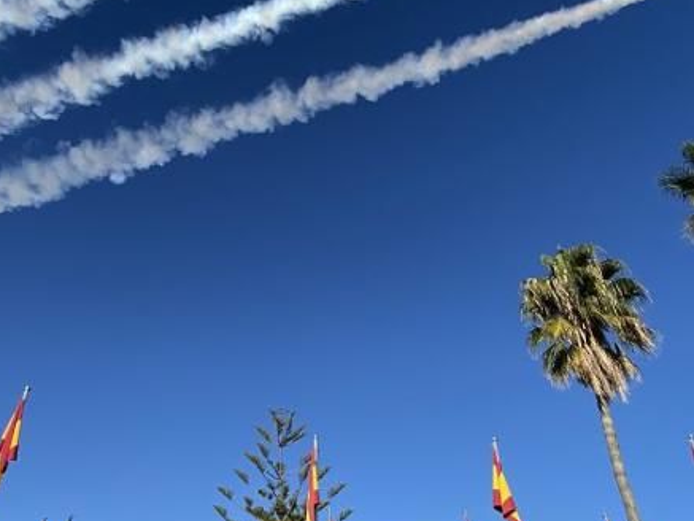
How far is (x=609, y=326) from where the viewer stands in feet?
85.3

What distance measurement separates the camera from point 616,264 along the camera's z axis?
27.4 m

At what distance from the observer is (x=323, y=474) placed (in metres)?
39.5

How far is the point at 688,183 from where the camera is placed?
2286 centimetres

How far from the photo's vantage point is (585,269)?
26.9 m

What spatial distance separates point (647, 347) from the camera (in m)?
25.5
